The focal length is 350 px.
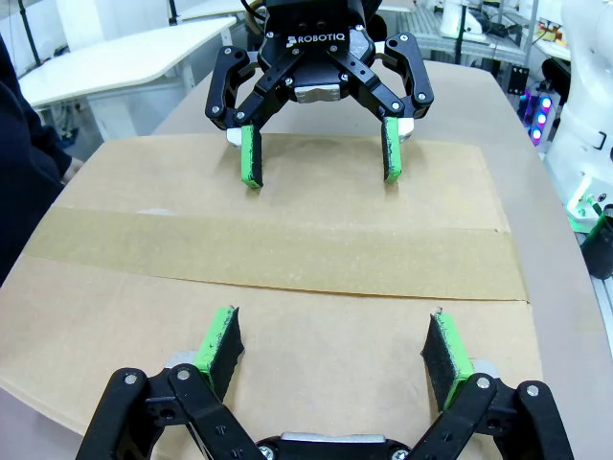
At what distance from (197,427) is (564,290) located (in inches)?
13.50

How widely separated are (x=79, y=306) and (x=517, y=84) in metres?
1.814

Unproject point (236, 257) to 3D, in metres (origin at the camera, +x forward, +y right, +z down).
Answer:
(0.196, -0.040, 0.013)

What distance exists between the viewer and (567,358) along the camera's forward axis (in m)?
0.228

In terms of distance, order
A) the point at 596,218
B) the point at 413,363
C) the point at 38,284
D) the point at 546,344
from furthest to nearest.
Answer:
the point at 596,218 > the point at 546,344 > the point at 38,284 > the point at 413,363

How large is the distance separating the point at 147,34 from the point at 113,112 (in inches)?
20.82

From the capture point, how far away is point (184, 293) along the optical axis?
7.13 inches

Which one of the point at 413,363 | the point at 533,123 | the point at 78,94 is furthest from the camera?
the point at 533,123

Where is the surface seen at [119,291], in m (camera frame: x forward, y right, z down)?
(0.183, -0.111, 0.033)

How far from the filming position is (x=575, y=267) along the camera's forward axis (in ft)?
0.948

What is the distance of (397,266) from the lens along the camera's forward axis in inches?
7.19

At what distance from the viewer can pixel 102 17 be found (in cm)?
130.1

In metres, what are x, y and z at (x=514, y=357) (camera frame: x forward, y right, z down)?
(0.138, 0.099, 0.059)

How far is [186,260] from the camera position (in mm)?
197

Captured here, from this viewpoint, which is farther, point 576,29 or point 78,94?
point 78,94

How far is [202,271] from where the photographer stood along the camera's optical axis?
7.51 inches

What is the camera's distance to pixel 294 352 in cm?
15.4

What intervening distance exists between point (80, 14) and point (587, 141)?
6.816 feet

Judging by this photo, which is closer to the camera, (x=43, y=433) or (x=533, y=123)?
(x=43, y=433)

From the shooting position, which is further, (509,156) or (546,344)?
(509,156)

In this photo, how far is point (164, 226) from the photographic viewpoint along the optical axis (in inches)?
8.56

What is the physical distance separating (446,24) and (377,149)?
1.320m

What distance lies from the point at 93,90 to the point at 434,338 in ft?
3.258
